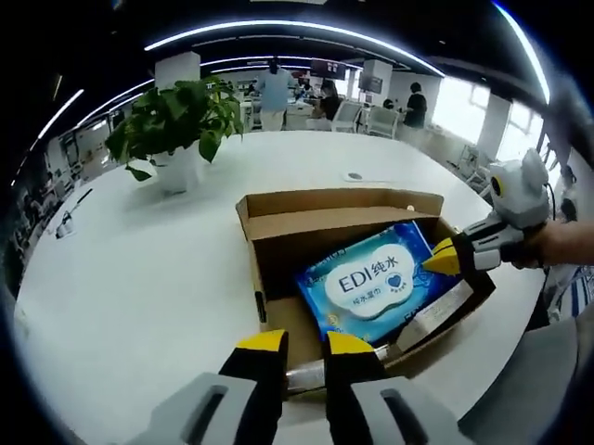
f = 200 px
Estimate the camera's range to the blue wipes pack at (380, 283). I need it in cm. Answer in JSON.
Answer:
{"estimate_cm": 20.3}
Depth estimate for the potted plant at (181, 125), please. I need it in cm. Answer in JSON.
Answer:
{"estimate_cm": 28.6}
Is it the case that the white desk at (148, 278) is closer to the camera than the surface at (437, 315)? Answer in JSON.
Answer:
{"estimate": false}
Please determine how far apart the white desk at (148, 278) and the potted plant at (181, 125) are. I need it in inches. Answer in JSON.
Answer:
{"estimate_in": 11.9}
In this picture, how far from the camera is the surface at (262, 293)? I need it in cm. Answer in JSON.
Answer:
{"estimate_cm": 15.9}
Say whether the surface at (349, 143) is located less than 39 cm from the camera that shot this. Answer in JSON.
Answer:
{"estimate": false}
